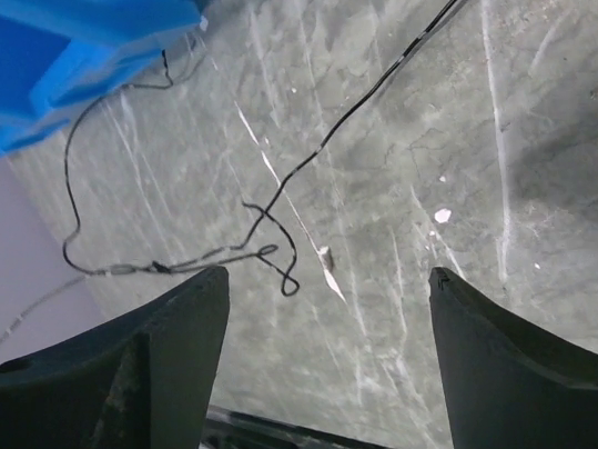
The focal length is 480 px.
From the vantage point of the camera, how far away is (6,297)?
2.134ft

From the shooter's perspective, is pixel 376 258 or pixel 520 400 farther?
pixel 376 258

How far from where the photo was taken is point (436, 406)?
0.779ft

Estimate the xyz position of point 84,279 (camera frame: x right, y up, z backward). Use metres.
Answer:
(-0.274, -0.070, -0.651)

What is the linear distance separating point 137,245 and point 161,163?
13.5 centimetres

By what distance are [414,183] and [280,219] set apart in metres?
0.096

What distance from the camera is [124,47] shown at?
0.181 meters

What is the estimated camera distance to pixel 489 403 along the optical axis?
0.277 ft

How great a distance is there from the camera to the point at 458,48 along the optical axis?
14.3cm

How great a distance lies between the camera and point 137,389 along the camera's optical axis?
0.088m

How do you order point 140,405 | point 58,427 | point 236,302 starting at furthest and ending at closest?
point 236,302
point 140,405
point 58,427

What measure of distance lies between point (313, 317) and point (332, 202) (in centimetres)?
8.8

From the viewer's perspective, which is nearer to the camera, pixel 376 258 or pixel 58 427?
pixel 58 427

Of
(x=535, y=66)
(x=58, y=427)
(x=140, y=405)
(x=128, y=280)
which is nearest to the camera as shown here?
(x=58, y=427)

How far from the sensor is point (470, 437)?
0.098 m

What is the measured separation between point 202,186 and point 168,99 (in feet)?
0.180

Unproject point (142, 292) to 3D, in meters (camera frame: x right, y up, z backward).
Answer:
(-0.155, -0.068, -0.499)

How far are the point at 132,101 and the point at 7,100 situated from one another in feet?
0.227

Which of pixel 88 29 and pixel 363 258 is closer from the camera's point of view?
pixel 88 29

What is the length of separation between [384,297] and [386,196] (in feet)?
0.183

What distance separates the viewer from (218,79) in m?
0.241

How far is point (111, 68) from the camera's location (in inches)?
8.38

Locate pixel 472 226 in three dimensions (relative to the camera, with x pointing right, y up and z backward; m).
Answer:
(0.063, -0.001, -0.171)
